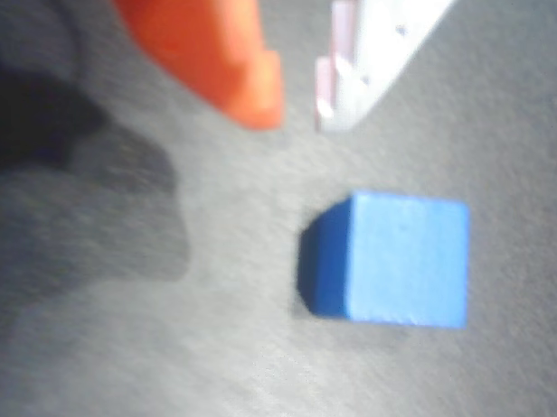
<question>Please tell me the depth of the point at 49,249 as seen from the camera. In centimeters, please.</question>
<answer>roughly 12.4 cm</answer>
<question>Find the distance between the point at 84,172 and the camera. In centimeters, please.</question>
<answer>roughly 12.8 cm</answer>
<question>How far into the scene is the point at 158,283, counting from the camera in centimeters?</question>
<answer>roughly 12.9 cm</answer>
<question>Guess how far the point at 100,70 is from the lens. In centimeters, please.</question>
<answer>roughly 13.2 cm</answer>
<question>What's the distance to the point at 228,172 from the camera position in centimeters?</question>
<answer>roughly 13.7 cm</answer>
